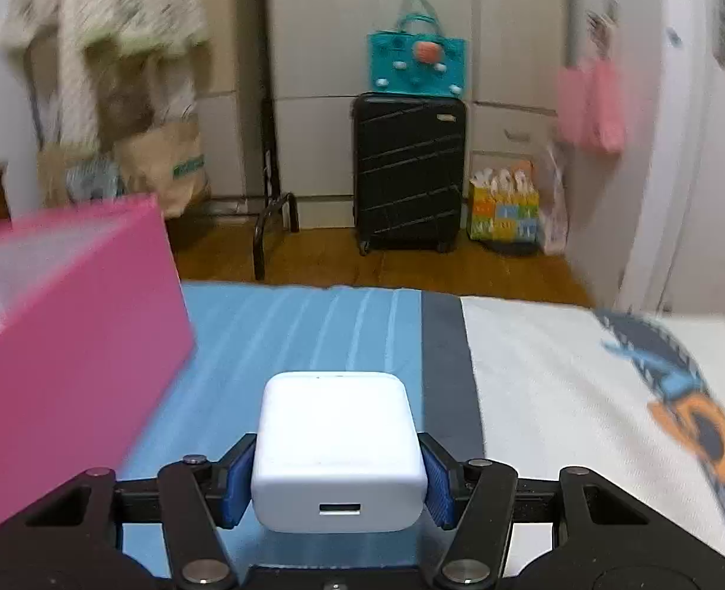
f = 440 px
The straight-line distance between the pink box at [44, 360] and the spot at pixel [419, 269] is 1.30 m.
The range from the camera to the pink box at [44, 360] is 0.14 m.
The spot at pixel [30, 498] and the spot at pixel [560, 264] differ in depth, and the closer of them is the spot at pixel [30, 498].
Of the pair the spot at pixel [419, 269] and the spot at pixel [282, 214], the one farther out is the spot at pixel [282, 214].
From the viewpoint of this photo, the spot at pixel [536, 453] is 0.20 m away.
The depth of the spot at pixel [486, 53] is 1.36 m.
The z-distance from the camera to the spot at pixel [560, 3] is 1.24 m.
